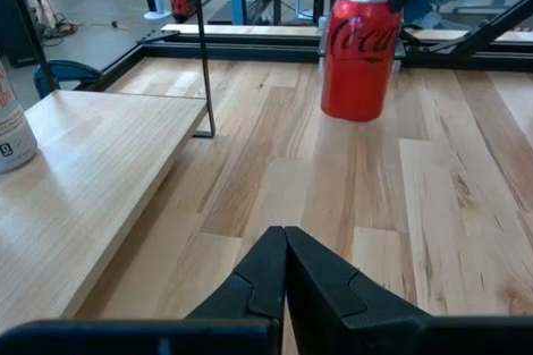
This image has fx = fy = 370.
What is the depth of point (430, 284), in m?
0.257
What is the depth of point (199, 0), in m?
0.343
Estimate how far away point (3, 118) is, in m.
0.293
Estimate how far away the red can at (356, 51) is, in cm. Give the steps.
Real size ~ 6.4 cm
Endpoints: (327, 46), (393, 58)
Apparent size = sqrt((393 - 327)**2 + (58 - 46)**2) = 67 px
Distance from the camera = focal length * real size / apparent size = 370 * 6.4 / 67 = 35.3 cm
